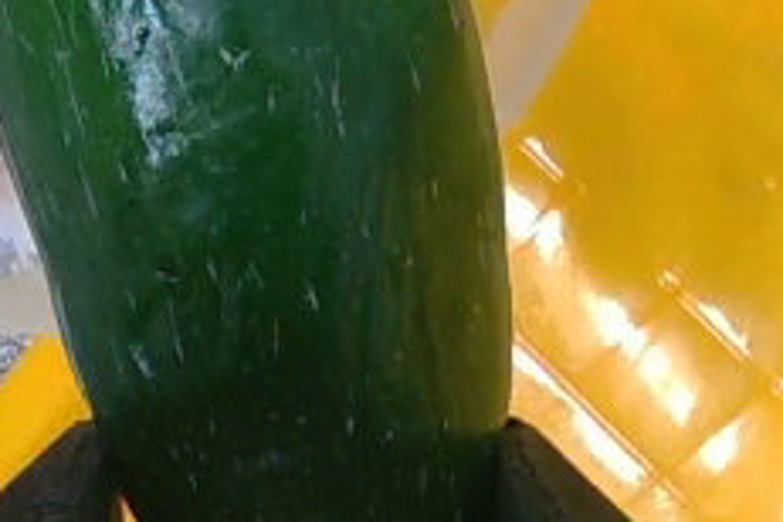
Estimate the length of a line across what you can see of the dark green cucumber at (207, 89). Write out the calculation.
Real size ~ 4.4 cm
Edge pixels: (0, 145), (472, 19)
Apparent size = sqrt((472 - 0)**2 + (145 - 19)**2) = 489 px
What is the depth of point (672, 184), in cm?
24.3
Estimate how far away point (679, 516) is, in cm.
25.6
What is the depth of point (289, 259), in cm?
11.5
